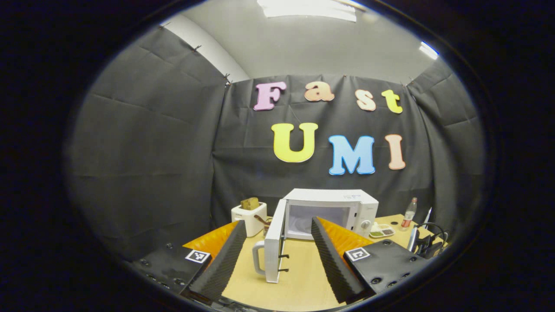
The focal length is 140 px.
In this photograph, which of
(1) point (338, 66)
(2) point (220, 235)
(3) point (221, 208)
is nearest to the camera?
(2) point (220, 235)

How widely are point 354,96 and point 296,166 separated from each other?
84.0 cm

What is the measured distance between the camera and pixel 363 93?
36.14 inches

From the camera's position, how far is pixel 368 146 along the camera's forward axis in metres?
0.89

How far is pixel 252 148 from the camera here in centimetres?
104.7

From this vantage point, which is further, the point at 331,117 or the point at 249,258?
the point at 331,117

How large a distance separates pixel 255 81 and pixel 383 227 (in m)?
1.73

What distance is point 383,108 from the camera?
0.88 meters

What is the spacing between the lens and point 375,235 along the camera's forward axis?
493mm

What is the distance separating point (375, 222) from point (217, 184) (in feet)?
4.08

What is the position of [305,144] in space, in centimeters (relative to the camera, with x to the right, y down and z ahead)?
(20.6, -12.2, 98.5)

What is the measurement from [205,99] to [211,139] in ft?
1.34

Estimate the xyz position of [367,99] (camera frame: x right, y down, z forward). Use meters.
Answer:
(0.777, -0.590, 0.913)

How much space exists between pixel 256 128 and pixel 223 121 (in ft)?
1.09

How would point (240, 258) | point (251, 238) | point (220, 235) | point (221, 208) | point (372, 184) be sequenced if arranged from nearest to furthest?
point (220, 235), point (240, 258), point (251, 238), point (372, 184), point (221, 208)

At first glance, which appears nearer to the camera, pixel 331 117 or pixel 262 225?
pixel 262 225

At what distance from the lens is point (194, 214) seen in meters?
0.81

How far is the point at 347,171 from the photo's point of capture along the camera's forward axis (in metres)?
0.91

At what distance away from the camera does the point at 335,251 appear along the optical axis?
0.242 feet

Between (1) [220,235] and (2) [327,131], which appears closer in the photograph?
(1) [220,235]

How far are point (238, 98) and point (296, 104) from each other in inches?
22.48

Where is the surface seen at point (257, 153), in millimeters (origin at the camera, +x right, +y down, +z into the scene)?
(-152, -56, 1036)

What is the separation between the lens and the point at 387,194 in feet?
2.58
